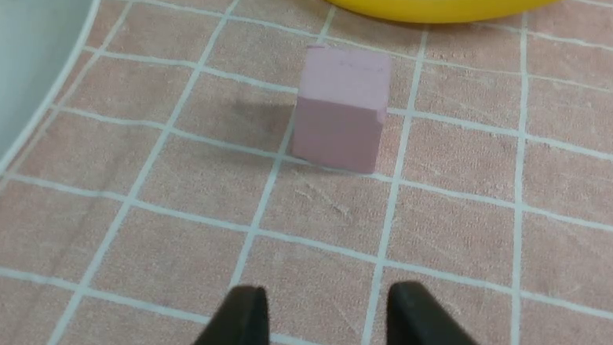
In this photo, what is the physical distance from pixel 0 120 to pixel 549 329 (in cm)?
22.1

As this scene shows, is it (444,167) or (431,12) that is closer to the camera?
(444,167)

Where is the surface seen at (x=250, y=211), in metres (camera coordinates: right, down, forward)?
(-0.021, 0.015, 0.268)

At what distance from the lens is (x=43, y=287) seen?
0.239m

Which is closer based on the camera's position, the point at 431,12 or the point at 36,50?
the point at 36,50

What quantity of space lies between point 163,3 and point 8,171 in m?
0.125

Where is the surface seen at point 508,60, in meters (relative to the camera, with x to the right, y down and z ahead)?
(0.096, -0.054, 0.341)

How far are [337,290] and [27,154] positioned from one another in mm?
134

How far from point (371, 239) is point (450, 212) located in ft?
0.113

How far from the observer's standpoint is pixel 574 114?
0.317m

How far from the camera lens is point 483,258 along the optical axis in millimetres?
260

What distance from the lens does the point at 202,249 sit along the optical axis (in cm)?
25.4

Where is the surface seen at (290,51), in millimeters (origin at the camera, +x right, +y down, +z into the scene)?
(-7, -57, 335)

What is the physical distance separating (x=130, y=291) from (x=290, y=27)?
0.535 ft

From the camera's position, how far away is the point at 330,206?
272mm

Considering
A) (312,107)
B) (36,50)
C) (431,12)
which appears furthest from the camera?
(431,12)

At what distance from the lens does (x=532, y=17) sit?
36.6cm

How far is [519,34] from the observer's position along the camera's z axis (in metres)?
0.356

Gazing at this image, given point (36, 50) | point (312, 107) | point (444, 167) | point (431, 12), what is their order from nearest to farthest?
point (312, 107) → point (444, 167) → point (36, 50) → point (431, 12)

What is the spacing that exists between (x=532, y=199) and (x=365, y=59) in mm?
86

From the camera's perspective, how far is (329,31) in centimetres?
34.8

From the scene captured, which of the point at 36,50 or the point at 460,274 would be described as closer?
the point at 460,274

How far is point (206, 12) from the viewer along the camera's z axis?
0.351 m
